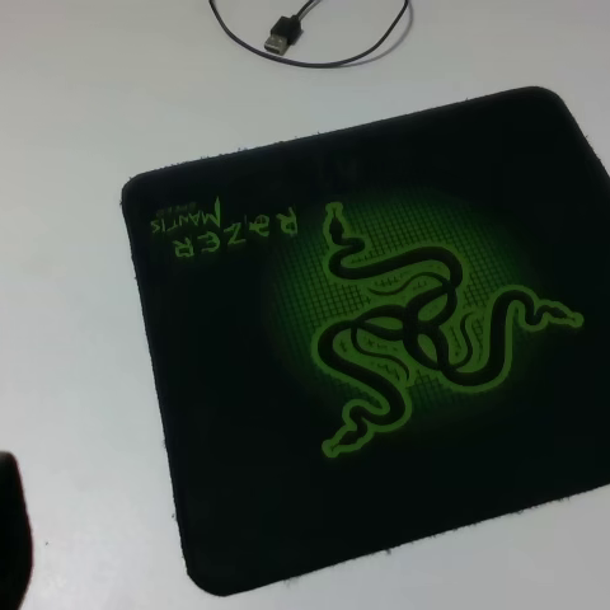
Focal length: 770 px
Question: how far do the fingers have to go forward to get to the USB plug located at (x=285, y=33)
Reply in plain English.
Answer: It's 44.3 centimetres.

Question: By how much, and which way, is the USB plug located at (x=285, y=33) off to the side of the gripper? Reply in plain English.
Answer: 2.2 centimetres left or so.

